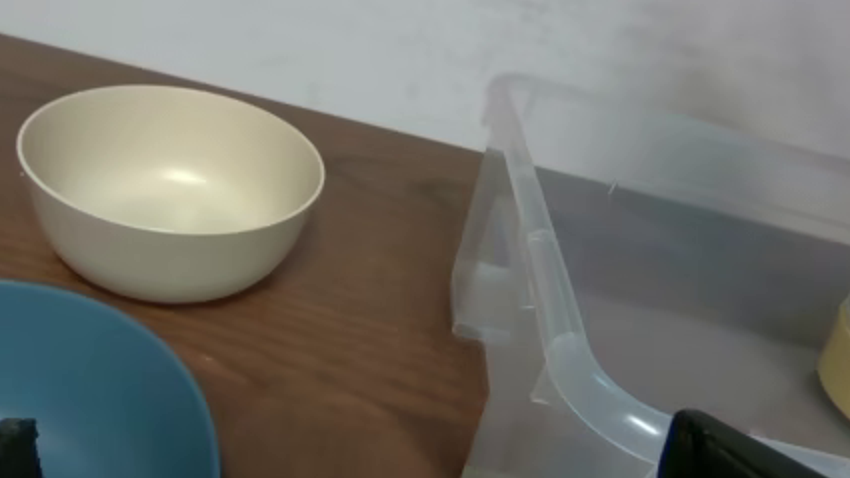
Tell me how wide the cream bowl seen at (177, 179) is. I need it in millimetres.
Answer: Just about 149 millimetres.
